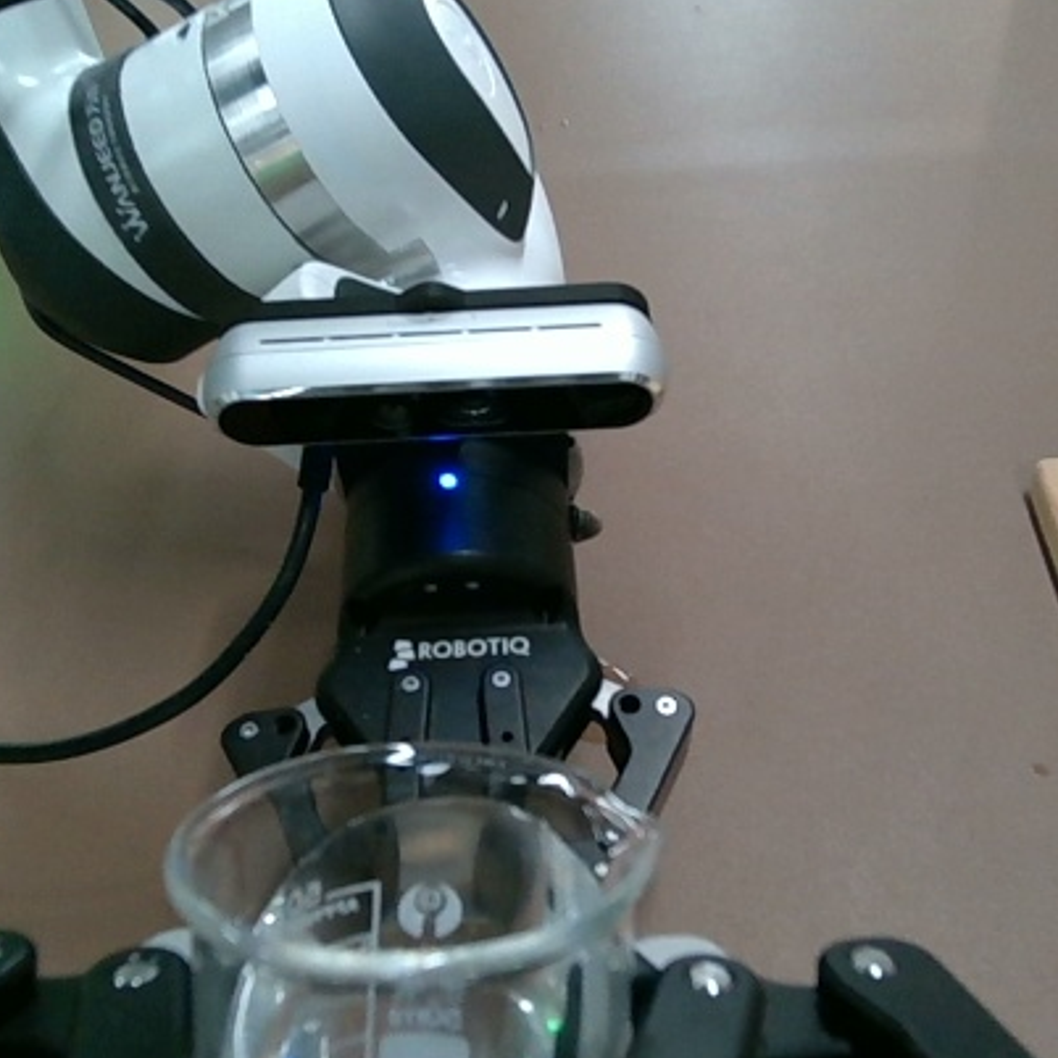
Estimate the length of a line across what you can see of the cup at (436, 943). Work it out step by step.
Physical span ≈ 5.0 cm
Opposite edges: (193, 943), (630, 943)
Span in pixels = 630 - 193 = 437 px
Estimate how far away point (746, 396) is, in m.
0.47
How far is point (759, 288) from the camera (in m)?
0.53
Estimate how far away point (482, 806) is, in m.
0.15
